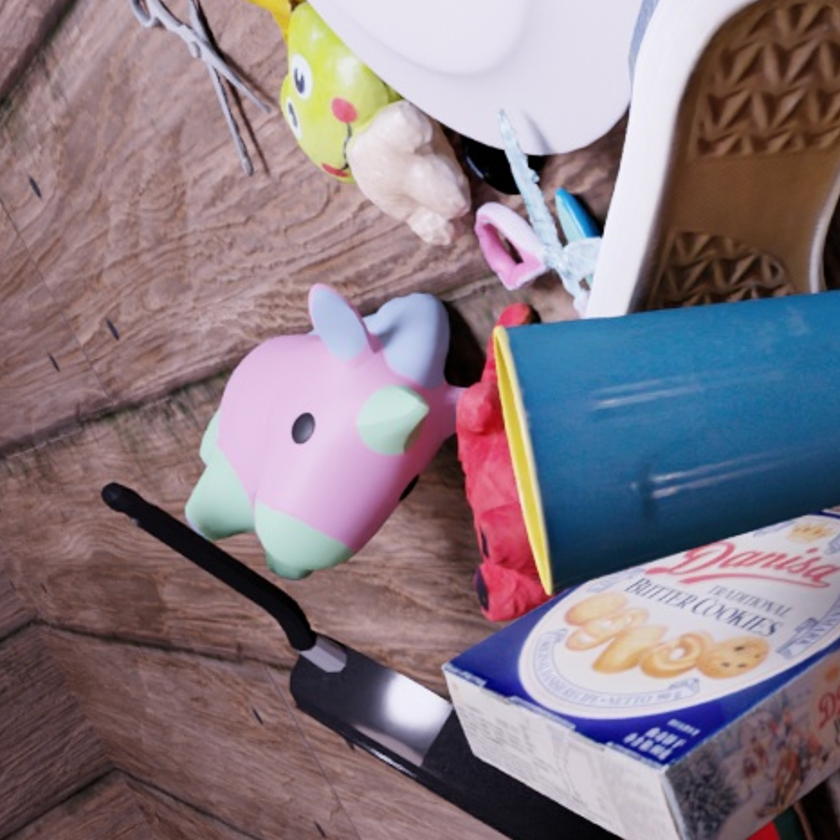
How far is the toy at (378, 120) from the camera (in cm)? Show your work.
Edge pixels: (285, 40), (469, 212)
True span ≈ 10.9 cm
Apparent span = √((469 - 285)² + (212 - 40)²) = 252 px
Focal length ≈ 1650 px
Distance = focal length · true span / apparent span = 1650 · 10.9 / 252 = 71.4 cm
